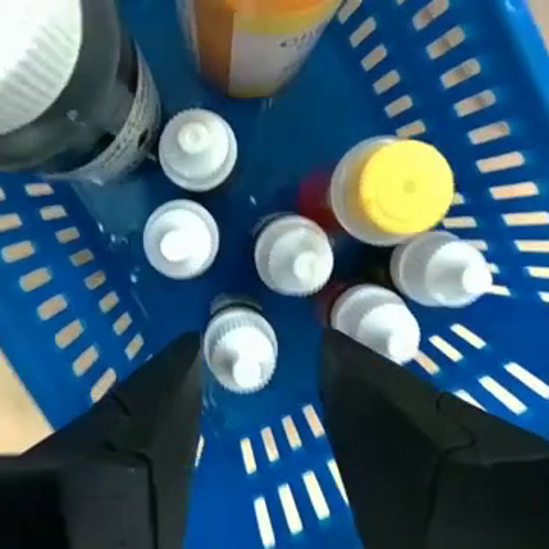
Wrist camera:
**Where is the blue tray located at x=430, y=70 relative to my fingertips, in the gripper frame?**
right 0.036 meters / up 0.059 meters / forward 0.024 meters

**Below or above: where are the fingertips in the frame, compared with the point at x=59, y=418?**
above

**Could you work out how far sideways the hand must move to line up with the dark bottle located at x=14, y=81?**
left 0.032 meters

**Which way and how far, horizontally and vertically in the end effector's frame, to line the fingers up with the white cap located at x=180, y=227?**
left 0.019 meters / up 0.028 meters

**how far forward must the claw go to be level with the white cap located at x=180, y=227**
0.005 meters

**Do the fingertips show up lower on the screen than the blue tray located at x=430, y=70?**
yes

